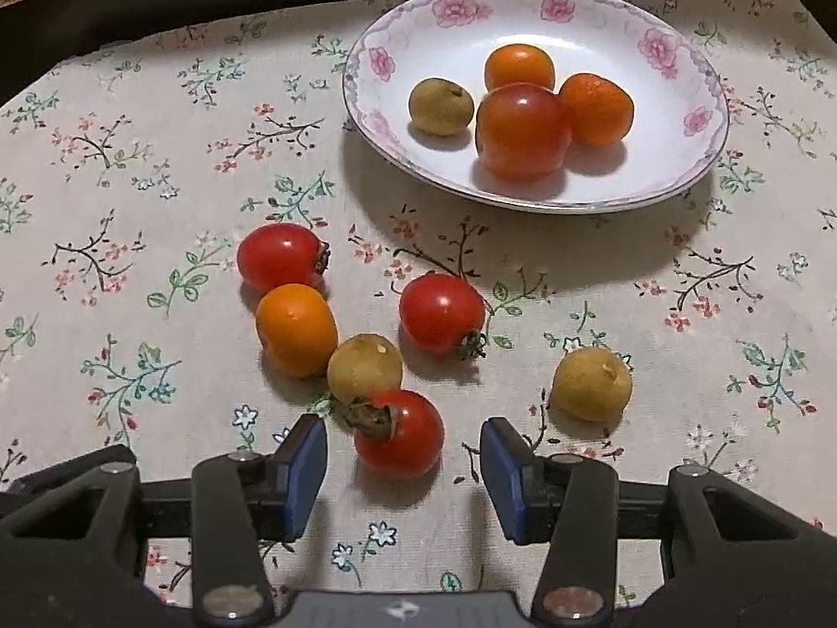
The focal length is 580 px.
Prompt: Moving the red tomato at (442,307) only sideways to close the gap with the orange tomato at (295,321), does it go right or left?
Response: left

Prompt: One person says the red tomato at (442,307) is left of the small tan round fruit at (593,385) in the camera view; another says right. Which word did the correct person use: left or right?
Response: left

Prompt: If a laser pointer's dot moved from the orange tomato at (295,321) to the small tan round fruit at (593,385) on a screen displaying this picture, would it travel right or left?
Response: right

